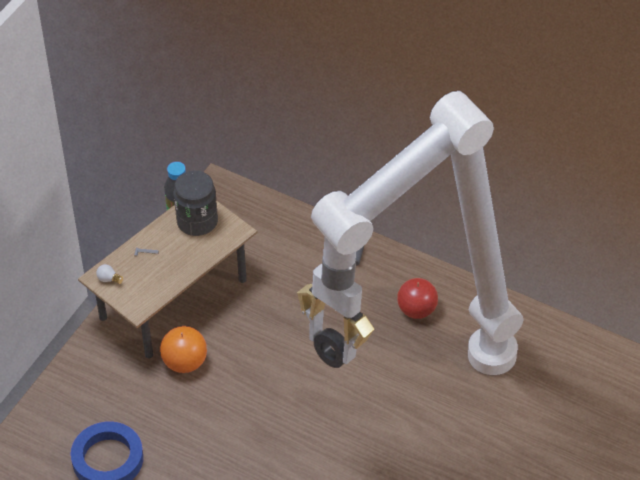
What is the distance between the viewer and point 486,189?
277.5 centimetres

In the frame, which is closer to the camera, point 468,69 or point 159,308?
point 159,308

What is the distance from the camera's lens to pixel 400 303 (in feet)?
10.504

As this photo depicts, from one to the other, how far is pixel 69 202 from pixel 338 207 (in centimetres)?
127.1

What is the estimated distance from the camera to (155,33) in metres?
4.576

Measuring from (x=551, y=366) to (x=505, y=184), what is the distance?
3.744 feet

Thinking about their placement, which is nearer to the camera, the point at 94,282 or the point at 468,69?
the point at 94,282

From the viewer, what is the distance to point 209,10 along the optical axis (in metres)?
4.624

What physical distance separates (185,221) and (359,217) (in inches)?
22.75

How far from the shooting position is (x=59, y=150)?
3.700m

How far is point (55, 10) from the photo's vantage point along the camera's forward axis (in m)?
4.631

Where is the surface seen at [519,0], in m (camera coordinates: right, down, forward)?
(0.485, -0.583, 4.633)

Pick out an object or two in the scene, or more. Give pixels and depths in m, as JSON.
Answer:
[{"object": "jar", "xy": [195, 203], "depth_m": 3.128}]

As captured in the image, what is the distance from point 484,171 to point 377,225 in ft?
4.737

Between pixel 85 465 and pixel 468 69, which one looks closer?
pixel 85 465

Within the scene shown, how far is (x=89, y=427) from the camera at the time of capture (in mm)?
3067

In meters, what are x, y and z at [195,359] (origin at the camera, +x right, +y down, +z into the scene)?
(-0.204, 0.196, 3.122)

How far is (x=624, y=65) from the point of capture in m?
4.486
